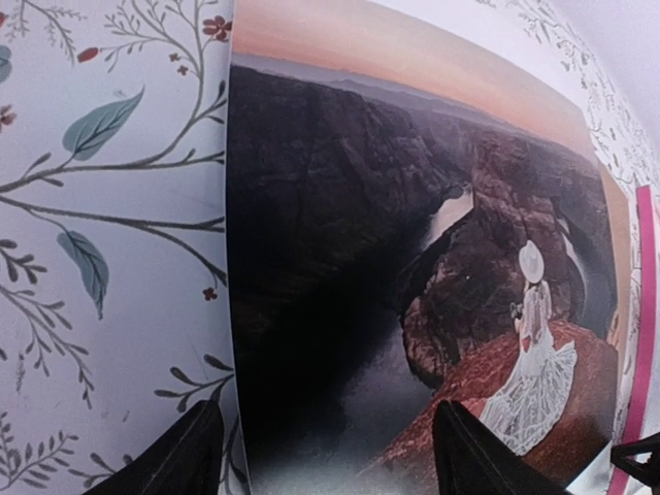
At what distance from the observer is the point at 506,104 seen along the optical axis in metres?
0.185

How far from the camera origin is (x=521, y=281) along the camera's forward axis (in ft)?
0.531

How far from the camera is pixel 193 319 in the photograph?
0.323 ft

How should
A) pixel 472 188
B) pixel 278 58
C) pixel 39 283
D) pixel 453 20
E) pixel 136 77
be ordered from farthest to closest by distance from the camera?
1. pixel 453 20
2. pixel 472 188
3. pixel 278 58
4. pixel 136 77
5. pixel 39 283

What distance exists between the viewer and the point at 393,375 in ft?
0.399

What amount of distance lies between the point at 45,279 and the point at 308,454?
0.330 feet

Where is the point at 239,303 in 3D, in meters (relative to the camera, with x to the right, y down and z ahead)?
(-0.027, 0.019, 0.105)

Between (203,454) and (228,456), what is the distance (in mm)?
20

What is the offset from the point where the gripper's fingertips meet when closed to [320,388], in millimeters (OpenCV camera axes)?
(-3, -3, 16)

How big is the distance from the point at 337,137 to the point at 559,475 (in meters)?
0.255

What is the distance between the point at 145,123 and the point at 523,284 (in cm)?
18.3

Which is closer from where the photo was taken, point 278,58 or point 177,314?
point 177,314

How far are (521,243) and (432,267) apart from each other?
0.222 feet

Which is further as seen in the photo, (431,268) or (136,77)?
(431,268)

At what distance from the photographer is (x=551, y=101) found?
219 millimetres

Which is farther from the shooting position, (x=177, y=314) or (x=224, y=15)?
(x=224, y=15)

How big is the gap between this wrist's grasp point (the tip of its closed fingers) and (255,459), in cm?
3.0

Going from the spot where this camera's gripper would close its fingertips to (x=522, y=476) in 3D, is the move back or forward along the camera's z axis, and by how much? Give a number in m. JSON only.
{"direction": "back", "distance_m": 0.041}

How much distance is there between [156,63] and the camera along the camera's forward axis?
0.103 m

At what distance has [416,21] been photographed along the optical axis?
163 millimetres

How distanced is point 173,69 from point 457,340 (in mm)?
152

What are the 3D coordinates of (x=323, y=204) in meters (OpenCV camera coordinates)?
(-0.001, -0.013, 0.121)

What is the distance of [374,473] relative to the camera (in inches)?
4.42

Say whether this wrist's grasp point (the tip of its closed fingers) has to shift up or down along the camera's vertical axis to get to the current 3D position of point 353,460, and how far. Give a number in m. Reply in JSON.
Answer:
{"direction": "down", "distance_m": 0.027}

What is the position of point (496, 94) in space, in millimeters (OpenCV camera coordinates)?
(102, -89, 182)

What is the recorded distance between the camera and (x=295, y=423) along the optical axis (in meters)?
0.104

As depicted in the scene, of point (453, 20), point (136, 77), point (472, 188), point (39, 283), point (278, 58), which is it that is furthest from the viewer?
point (453, 20)
